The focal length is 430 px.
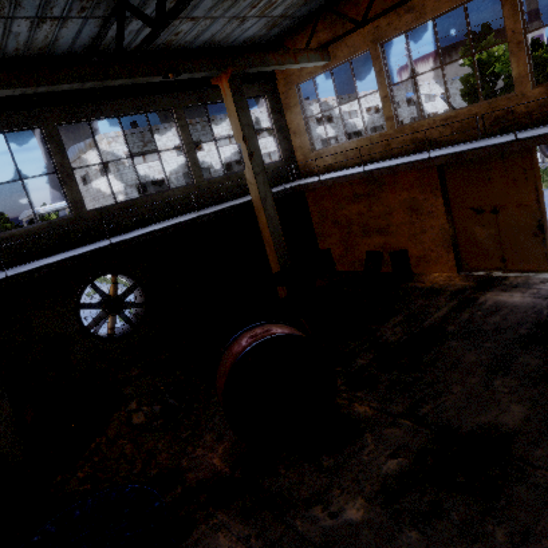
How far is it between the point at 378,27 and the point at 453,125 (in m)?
3.87

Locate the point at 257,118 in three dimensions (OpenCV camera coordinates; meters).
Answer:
(-1.60, -16.16, 43.24)

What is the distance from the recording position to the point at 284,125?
56.1 ft

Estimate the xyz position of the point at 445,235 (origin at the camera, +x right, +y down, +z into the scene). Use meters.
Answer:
(5.51, -1.29, 13.49)

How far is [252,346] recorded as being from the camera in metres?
7.29

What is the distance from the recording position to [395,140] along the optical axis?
13.6 metres

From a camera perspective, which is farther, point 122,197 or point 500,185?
point 122,197

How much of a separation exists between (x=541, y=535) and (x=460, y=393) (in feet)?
9.86

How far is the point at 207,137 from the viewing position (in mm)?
39913

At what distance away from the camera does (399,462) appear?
22.1 feet

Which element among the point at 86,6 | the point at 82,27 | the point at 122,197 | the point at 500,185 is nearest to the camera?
the point at 86,6

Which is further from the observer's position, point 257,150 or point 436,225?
point 436,225

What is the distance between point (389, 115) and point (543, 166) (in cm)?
2046

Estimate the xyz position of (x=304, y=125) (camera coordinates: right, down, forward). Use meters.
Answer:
(1.23, -5.90, 16.45)

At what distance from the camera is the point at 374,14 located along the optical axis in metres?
12.5

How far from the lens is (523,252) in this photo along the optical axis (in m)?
12.1

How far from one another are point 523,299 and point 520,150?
3989mm

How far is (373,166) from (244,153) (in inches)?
152

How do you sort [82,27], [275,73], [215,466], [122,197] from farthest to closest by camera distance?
[122,197]
[275,73]
[82,27]
[215,466]

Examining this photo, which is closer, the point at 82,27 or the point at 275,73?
the point at 82,27

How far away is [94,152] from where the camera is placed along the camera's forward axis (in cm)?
3782

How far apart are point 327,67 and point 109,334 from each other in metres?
11.5

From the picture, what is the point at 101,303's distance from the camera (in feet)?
43.7
